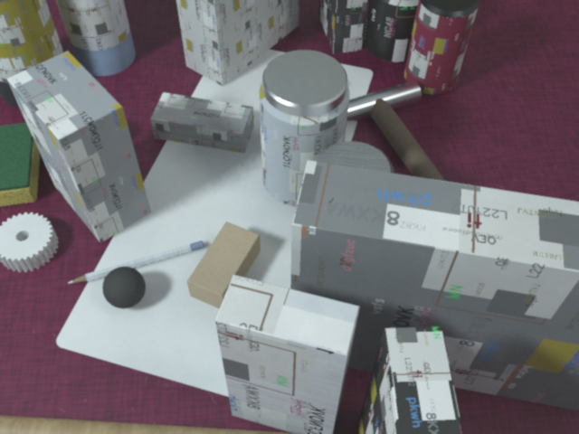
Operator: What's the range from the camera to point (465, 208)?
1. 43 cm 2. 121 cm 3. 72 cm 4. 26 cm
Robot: 1
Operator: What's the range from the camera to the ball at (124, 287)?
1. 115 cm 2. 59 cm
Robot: 2
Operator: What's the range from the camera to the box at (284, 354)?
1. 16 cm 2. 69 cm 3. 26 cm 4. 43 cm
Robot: 4
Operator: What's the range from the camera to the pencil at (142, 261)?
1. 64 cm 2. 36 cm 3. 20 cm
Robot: 1
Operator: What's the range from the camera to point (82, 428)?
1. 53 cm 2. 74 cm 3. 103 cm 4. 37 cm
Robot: 1
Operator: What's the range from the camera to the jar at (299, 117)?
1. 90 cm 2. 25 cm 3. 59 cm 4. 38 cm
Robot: 3
